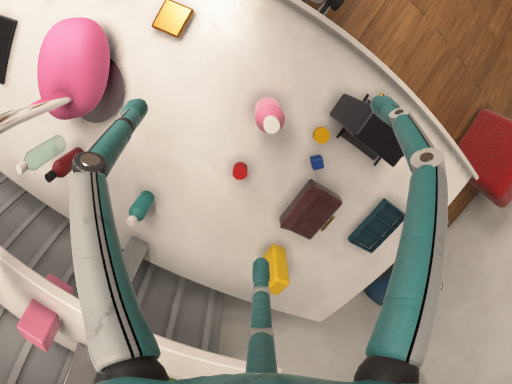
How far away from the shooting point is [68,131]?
0.664m

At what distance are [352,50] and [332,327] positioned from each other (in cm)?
157.7

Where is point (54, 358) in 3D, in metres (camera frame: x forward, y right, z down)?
(0.486, -0.661, 0.547)

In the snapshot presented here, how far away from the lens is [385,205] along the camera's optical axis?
0.804 metres

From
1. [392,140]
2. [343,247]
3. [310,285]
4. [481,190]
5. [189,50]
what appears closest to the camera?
[392,140]

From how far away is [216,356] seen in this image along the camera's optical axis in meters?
0.471

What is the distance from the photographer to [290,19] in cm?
52.8

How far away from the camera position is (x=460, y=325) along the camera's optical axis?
131.3cm

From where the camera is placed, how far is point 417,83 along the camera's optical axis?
126.9 centimetres

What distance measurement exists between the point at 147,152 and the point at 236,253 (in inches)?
19.30

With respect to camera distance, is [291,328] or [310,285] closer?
[310,285]

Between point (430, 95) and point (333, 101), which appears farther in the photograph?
point (430, 95)

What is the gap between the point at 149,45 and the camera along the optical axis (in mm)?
553

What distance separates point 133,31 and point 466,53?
2003mm

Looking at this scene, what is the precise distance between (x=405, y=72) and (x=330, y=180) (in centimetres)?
111.5

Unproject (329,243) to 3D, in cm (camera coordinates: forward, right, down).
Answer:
(90.1, 28.0, 19.6)

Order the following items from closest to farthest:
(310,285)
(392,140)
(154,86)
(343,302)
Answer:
(392,140) < (154,86) < (310,285) < (343,302)

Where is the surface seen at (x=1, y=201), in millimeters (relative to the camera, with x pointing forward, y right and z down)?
(719, -1192, 44)

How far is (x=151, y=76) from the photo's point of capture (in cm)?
59.8

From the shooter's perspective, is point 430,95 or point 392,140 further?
point 430,95

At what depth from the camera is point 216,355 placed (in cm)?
47.3

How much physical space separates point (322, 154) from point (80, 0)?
0.906 meters

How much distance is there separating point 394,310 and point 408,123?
9.2 centimetres
